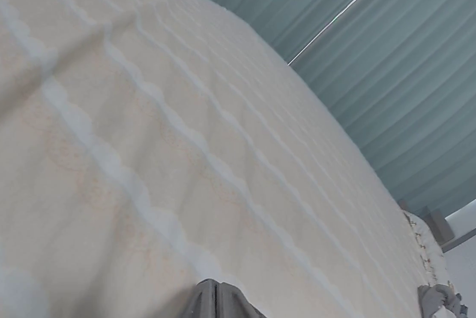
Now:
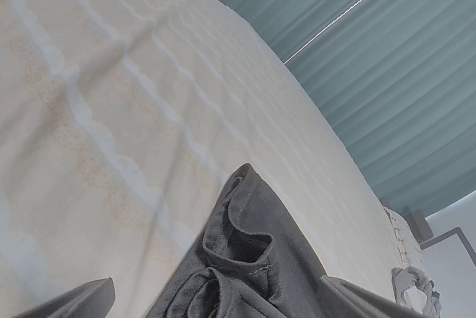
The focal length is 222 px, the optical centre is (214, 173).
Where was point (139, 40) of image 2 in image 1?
[77, 50]
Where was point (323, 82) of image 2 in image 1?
[332, 80]
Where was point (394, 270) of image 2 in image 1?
[420, 289]
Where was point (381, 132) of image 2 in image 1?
[396, 130]
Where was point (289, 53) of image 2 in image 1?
[294, 51]
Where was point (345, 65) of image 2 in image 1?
[354, 60]
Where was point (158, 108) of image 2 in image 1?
[85, 159]
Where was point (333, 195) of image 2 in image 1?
[356, 219]
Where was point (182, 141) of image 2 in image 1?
[126, 210]
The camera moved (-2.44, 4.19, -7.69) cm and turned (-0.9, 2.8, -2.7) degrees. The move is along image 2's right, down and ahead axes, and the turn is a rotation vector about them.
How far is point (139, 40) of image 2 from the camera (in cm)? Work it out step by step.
Same point in image 1: (77, 50)
Lens distortion: too large to triangulate
Estimated depth ≈ 20.7 cm
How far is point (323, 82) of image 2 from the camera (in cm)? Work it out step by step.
Same point in image 1: (332, 80)
Lens distortion: too large to triangulate
Estimated depth ≈ 142.8 cm
